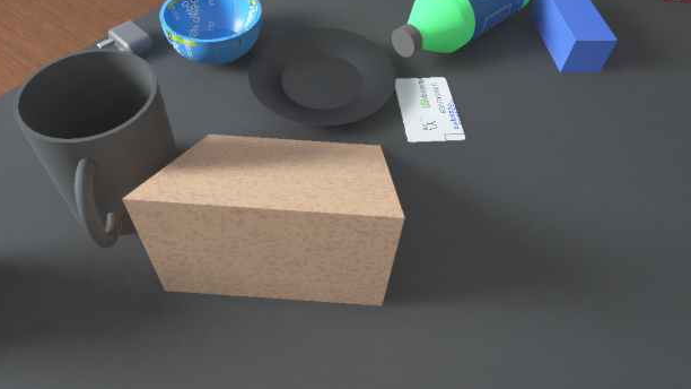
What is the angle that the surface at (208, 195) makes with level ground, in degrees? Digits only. 37
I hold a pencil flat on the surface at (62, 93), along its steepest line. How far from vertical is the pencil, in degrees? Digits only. 0
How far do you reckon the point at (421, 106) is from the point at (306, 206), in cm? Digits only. 24.5
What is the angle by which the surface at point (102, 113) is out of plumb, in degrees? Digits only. 0
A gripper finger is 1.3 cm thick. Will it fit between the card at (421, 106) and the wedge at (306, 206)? yep
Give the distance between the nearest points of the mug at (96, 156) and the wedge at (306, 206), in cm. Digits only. 0.8
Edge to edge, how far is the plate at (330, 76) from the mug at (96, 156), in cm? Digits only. 9.0
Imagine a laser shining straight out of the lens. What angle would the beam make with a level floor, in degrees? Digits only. 54
